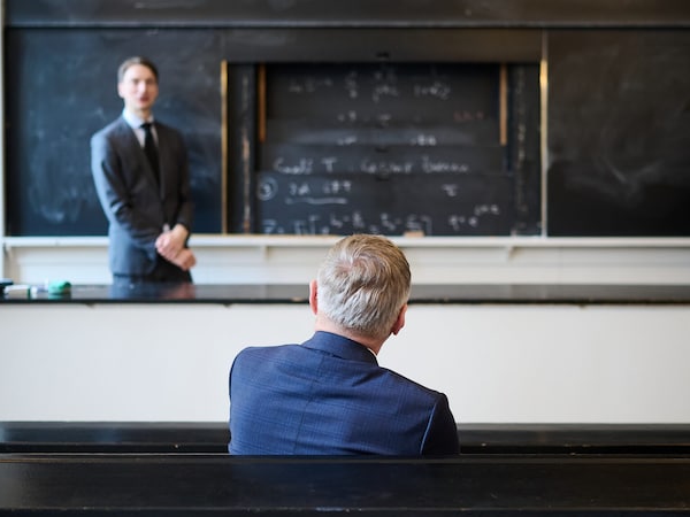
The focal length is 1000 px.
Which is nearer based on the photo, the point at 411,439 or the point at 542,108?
the point at 411,439

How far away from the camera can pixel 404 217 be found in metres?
5.39

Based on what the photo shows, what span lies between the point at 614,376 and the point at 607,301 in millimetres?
268

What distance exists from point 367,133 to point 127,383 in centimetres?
239

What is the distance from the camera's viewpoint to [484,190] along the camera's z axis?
5.38 metres

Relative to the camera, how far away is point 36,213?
17.4 feet

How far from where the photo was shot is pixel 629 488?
1.16 metres

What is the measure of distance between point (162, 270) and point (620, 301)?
2.04 meters

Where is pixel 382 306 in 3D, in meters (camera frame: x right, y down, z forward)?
(0.06, 0.08, 1.69)

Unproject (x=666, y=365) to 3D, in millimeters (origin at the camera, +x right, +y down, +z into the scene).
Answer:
(1128, 377, 3532)

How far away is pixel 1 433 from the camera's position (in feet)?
6.49

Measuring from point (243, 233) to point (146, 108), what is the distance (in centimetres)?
97

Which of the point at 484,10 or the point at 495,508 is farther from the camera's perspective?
the point at 484,10

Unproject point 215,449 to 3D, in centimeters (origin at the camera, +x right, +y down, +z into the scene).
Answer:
(-25, 37, 193)

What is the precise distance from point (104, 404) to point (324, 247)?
2.01m

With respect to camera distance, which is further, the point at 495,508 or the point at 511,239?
the point at 511,239

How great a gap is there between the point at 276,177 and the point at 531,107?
1.42m

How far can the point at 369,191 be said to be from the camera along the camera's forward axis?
5.38m

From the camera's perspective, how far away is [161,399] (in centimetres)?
349

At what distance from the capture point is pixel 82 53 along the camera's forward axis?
5285 mm

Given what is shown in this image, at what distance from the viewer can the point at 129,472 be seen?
1.21 m

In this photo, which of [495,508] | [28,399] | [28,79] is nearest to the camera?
[495,508]

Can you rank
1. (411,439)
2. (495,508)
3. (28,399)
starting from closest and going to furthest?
1. (495,508)
2. (411,439)
3. (28,399)
